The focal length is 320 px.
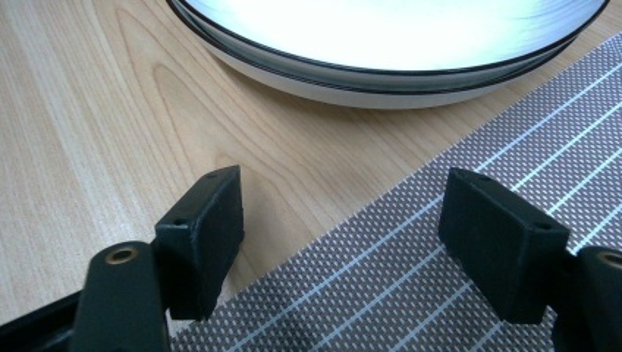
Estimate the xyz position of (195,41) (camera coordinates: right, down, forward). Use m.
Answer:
(-0.054, -0.063, 0.150)

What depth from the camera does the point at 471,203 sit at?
3.02 inches

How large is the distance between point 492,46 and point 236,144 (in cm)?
10.8

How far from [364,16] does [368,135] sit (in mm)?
62

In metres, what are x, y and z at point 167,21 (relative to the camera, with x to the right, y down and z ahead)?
(-0.071, -0.077, 0.157)

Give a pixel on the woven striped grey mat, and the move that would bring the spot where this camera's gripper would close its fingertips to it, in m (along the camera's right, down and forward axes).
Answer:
[440,294], offset (0.030, 0.029, -0.017)

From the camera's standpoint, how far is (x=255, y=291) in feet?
0.314

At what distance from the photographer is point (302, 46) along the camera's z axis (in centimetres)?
13.6

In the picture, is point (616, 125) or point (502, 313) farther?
point (616, 125)

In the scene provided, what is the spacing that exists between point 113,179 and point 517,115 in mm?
158

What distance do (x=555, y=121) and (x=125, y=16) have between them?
0.203m

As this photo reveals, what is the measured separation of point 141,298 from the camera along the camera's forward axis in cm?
5.2

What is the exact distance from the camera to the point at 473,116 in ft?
0.423

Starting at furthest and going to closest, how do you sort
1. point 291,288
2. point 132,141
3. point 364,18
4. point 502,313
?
1. point 364,18
2. point 132,141
3. point 291,288
4. point 502,313

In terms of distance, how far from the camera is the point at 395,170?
117mm

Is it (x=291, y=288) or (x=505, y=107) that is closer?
(x=291, y=288)

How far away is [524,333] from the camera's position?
0.295 feet

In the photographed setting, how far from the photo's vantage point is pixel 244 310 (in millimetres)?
93
